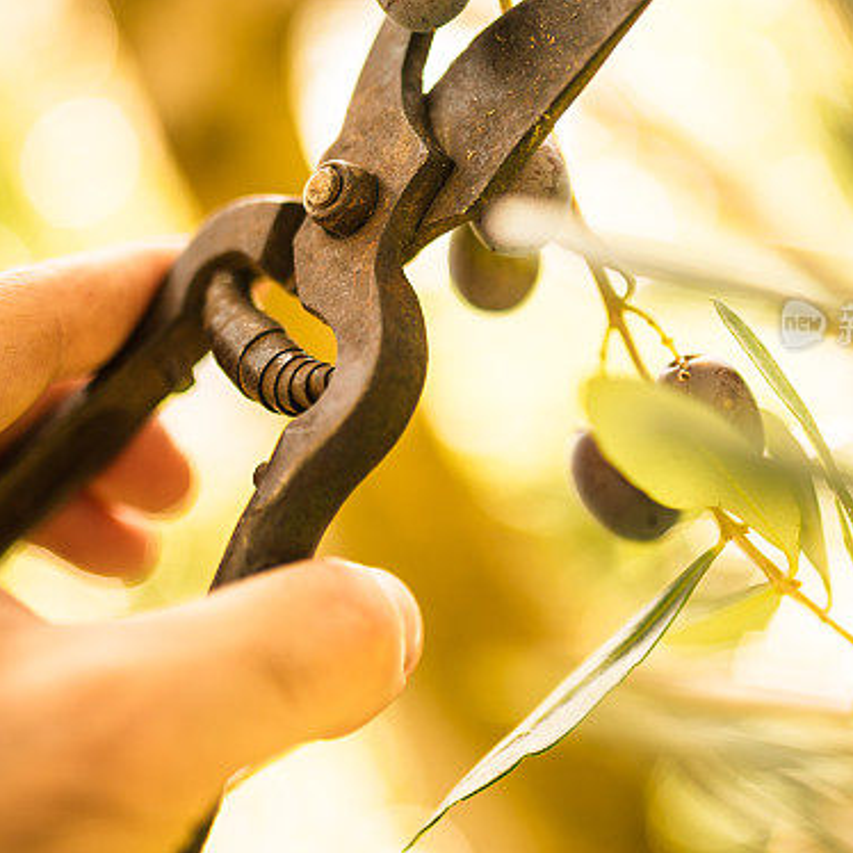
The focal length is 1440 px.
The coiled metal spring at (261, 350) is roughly 1.1 cm across.
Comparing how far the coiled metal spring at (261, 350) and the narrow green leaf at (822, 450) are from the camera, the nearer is the narrow green leaf.
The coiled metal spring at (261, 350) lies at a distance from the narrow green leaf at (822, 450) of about 8.8 cm.
